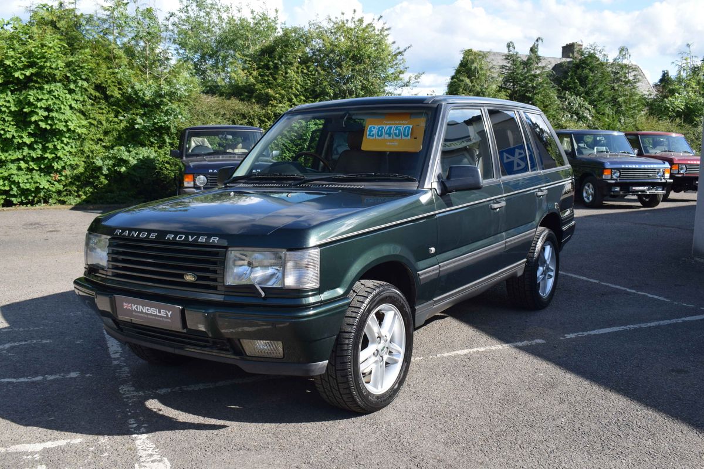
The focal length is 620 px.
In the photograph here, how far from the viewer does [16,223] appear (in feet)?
40.8

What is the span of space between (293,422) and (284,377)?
0.73m

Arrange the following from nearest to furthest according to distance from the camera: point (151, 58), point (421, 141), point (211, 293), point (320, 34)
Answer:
point (211, 293) → point (421, 141) → point (151, 58) → point (320, 34)

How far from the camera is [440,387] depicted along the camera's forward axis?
403 centimetres

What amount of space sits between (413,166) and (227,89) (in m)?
22.7

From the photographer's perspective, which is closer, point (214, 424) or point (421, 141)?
point (214, 424)

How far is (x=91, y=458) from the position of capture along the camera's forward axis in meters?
3.09

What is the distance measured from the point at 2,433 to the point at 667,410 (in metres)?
3.76

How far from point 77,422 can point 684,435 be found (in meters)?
3.33

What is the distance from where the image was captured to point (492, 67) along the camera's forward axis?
3712 centimetres

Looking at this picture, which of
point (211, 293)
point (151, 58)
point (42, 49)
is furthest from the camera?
point (151, 58)

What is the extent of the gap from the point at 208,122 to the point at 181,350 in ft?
50.6

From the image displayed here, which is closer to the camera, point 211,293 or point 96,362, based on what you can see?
point 211,293

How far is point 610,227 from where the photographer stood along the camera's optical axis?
39.0 ft

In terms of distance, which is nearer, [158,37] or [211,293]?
[211,293]

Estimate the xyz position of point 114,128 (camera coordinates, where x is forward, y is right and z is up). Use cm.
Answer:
(1578, -604, 269)

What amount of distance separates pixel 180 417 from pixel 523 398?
6.76ft

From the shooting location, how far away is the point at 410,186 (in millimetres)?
4074

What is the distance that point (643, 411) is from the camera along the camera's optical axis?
366 centimetres

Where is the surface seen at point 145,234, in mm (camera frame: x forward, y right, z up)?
(3428, -1136, -2)

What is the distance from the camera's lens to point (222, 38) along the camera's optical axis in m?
52.3

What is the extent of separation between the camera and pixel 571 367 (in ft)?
14.4

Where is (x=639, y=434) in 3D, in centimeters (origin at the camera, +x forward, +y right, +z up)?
(336, 155, -108)
